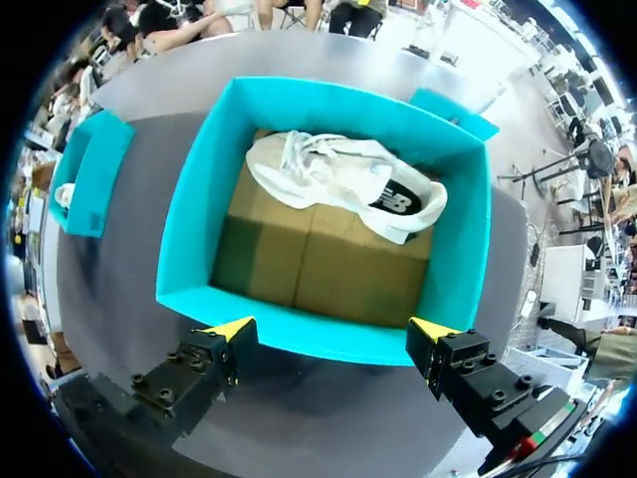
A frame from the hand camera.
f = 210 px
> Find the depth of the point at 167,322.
It's roughly 300 millimeters from the lens.
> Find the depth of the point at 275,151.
It's roughly 255 millimeters from the lens.
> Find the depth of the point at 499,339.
It's roughly 345 millimeters from the lens.
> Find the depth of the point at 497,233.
It's roughly 361 millimeters from the lens.
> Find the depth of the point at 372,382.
It's roughly 320 millimeters from the lens.
